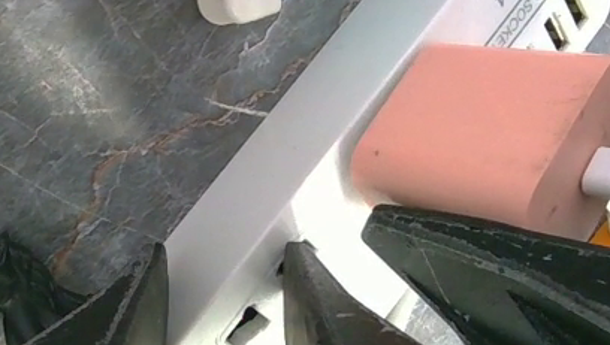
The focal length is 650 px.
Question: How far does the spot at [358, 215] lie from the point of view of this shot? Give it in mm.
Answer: Close to 156mm.

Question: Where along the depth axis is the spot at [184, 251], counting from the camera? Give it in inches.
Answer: 6.1in.

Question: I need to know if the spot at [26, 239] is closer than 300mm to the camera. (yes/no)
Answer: yes

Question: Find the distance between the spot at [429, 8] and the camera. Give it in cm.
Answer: Looks like 15.8cm.

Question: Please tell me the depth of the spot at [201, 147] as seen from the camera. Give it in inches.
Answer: Maybe 6.4in.

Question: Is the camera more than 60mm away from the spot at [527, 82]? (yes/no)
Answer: yes

